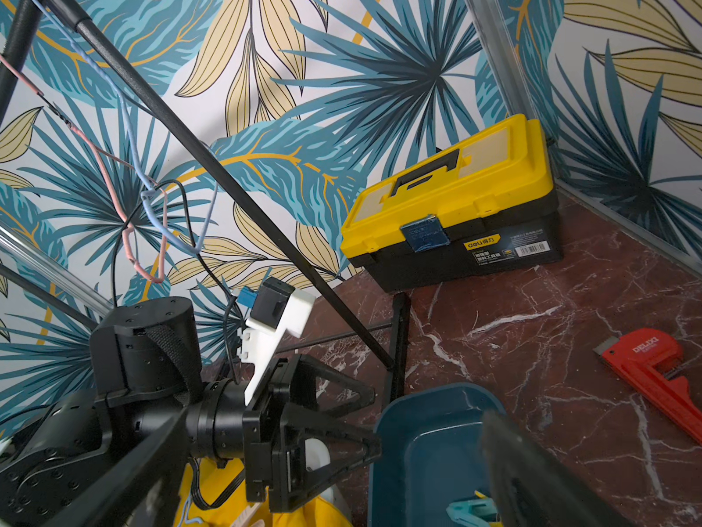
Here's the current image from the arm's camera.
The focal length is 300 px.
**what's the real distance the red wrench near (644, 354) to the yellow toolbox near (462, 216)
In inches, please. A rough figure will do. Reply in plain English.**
Best guess: 10 in.

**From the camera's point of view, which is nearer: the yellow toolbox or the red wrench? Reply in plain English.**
The red wrench, I think.

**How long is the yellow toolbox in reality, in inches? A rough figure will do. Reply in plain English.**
My estimate is 14 in.

